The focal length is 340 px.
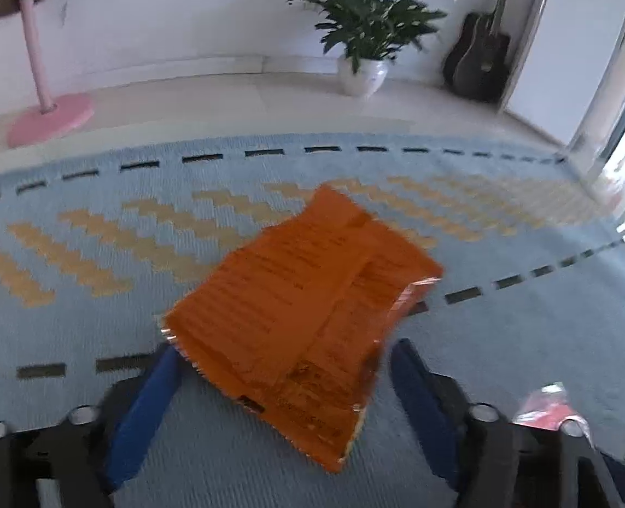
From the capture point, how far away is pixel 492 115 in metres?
1.487

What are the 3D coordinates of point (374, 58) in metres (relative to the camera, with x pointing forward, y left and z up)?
(1.085, -0.241, 0.725)

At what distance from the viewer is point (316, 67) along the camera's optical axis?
1.305 metres

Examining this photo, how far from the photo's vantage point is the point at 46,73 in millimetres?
866

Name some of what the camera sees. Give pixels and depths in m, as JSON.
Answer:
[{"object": "orange wrapper", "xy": [304, 319], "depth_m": 0.102}]

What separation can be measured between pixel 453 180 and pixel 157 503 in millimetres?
219

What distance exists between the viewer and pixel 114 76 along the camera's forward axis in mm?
1027

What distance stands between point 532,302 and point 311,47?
55.74 inches

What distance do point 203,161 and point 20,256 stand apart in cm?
10.6

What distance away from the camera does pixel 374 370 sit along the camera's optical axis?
0.100m

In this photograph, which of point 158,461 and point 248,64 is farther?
point 248,64

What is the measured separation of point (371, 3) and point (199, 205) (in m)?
1.146

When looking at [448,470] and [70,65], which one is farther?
[70,65]

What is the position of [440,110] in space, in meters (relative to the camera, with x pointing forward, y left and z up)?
(1.328, -0.578, 0.638)

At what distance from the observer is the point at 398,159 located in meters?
0.200

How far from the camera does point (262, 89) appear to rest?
3.762 feet

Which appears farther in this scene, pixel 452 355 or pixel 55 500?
pixel 452 355

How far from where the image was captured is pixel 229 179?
16.0cm
